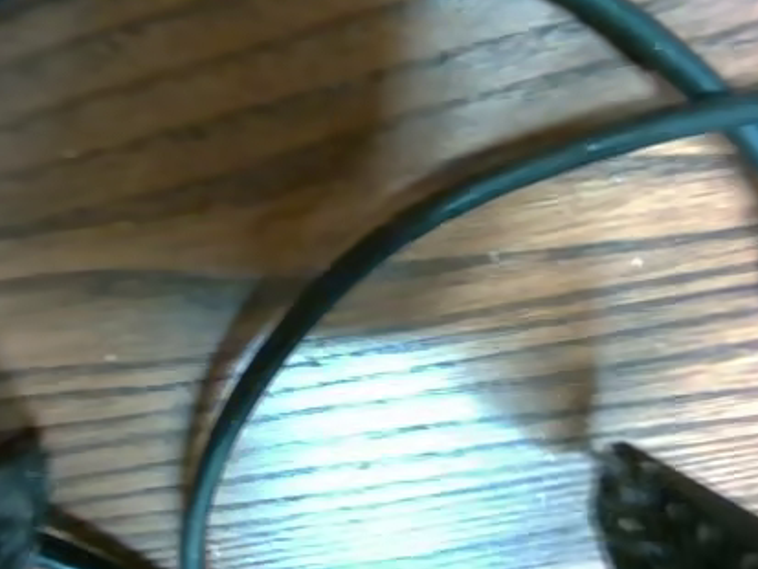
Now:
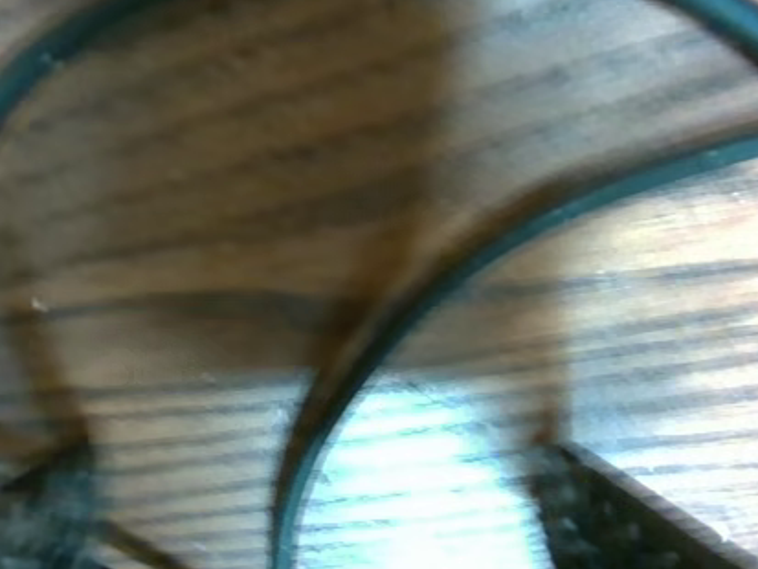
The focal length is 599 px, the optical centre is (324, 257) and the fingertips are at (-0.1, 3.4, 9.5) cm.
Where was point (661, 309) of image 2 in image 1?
[549, 288]
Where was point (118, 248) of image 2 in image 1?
[11, 227]
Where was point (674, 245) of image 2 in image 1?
[560, 227]
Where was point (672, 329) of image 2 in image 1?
[560, 308]
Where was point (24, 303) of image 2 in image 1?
out of view
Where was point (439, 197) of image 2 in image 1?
[334, 179]
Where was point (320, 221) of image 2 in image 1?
[216, 200]
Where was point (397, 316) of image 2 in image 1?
[308, 294]
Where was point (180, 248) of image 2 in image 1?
[76, 227]
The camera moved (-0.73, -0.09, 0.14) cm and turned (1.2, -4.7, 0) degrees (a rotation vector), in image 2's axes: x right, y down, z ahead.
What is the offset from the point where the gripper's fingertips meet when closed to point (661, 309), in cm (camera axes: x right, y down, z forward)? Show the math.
Same point in image 1: (549, 288)
Lens distortion: small
Corrected for the turn = (549, 288) rotated by (-1.2, 4.7, 0) degrees = (607, 302)
Shift in x = 607 - 661 = -54 px
Pixels from centre = 607 - 324 = 283 px
Depth = (focal length × move right - pixels from centre × move ahead) / shift = (599 × (-0.73) - 283 × 0.14) / (-54) = (-437.27 - 39.62) / (-54) = -476.89 / (-54) = 8.8 cm
Right of the camera = (x - centre x) × depth / focal length = (661 - 324) × 8.8 / 599 = 5.0 cm
Down from the camera = (y - centre y) × depth / focal length = (309 - 257) × 8.8 / 599 = 0.8 cm
Offset = (right, down, depth) - fingertips = (5.0, 0.8, 8.8) - (-0.1, 3.4, 9.5) = (5.1, -2.6, -0.7) cm
Between the fingers? no
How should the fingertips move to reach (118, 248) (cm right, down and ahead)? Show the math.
Same point in image 1: (11, 227)
Lens distortion: small
Corrected for the turn = (11, 227) rotated by (-1.2, 4.7, 0) degrees = (71, 240)
Shift in x = 71 - 118 = -47 px
Pixels from centre = 71 - 324 = -253 px
Depth = (focal length × move right - pixels from centre × move ahead) / shift = (599 × (-0.73) - (-253) × 0.14) / (-47) = (-437.27 - (-35.42)) / (-47) = -401.85 / (-47) = 8.6 cm
Right of the camera = (x - centre x) × depth / focal length = (118 - 324) × 8.6 / 599 = -3.0 cm
Down from the camera = (y - centre y) × depth / focal length = (248 - 257) × 8.6 / 599 = -0.1 cm
Offset = (right, down, depth) - fingertips = (-3.0, -0.1, 8.6) - (-0.1, 3.4, 9.5) = (-2.9, -3.5, -0.9) cm
Between the fingers? no
